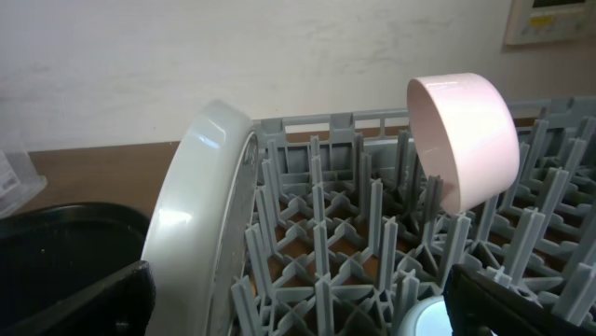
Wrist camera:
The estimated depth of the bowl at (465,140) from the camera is 8.1 inches.
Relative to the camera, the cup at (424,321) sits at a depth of 6.0 inches.
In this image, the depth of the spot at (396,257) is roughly 11.7 inches.
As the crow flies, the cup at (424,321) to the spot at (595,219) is 10.4 inches.
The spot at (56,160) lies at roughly 24.8 inches from the camera.
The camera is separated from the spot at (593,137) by 15.7 inches.
